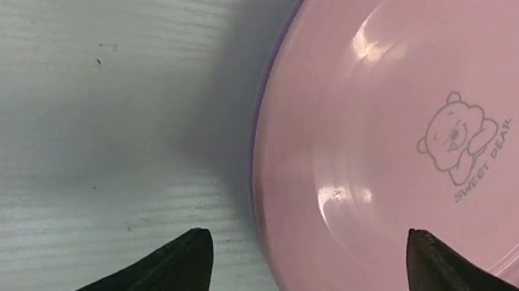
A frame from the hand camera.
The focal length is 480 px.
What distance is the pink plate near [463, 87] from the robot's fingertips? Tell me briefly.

Looks like 4.2 inches.

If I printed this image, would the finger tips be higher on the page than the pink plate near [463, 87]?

No.

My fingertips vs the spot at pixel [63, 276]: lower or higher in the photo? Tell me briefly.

The fingertips are higher in the photo.

